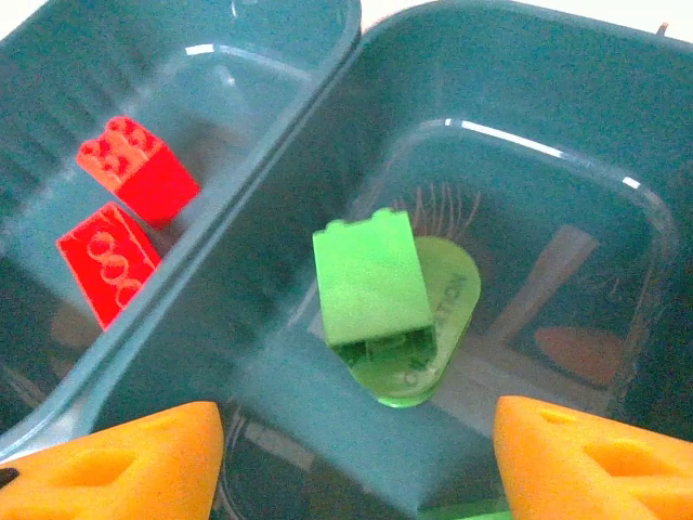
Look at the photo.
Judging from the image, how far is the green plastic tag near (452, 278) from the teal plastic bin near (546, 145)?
Around 9.6 centimeters

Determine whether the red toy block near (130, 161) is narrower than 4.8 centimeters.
Yes

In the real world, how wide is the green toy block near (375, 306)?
Around 3.1 centimeters

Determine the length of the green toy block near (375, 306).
Around 4.8 centimeters

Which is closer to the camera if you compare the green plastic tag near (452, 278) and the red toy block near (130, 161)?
The green plastic tag

